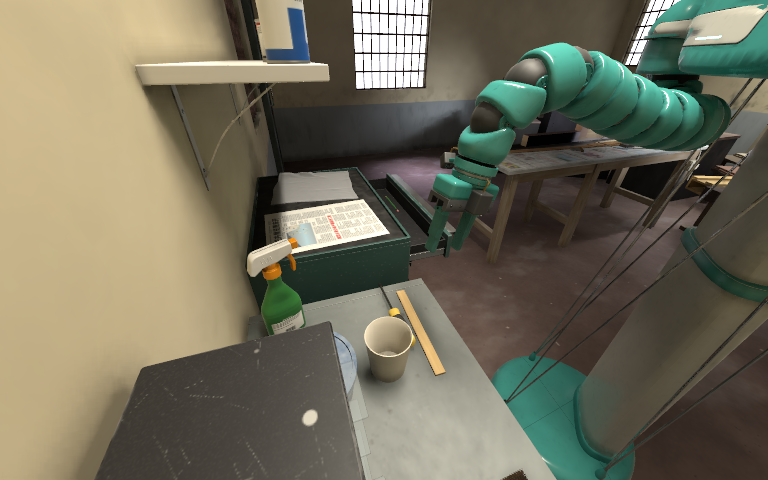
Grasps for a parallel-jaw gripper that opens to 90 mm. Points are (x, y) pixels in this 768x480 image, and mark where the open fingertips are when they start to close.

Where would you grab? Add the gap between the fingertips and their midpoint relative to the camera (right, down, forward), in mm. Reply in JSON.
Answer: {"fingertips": [[363, 365], [414, 362]], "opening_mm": 89, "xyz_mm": [9, 219, 492]}

